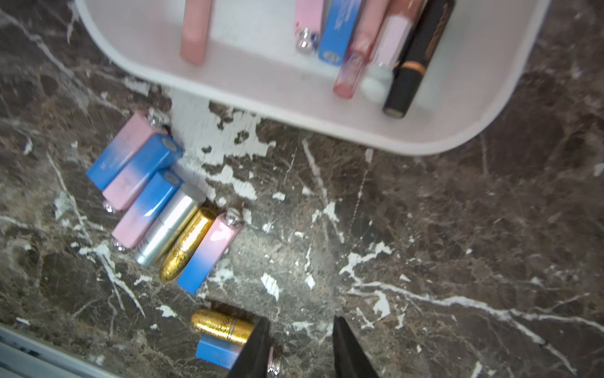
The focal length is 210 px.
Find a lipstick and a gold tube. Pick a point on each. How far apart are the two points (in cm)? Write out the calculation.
Lipstick: pixel (410, 74), depth ≈ 15.4 cm
Gold tube: pixel (185, 246), depth ≈ 18.4 cm
Offset in the image plane ≈ 21.8 cm
Depth offset = 18.4 - 15.4 = 3.0 cm
Total distance = sqrt(offset in the image plane^2 + depth offset^2) = sqrt(21.8^2 + 3.0^2) = 22.0 cm
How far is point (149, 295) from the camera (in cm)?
21.3
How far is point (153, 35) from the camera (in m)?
0.156
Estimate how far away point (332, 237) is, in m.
0.195
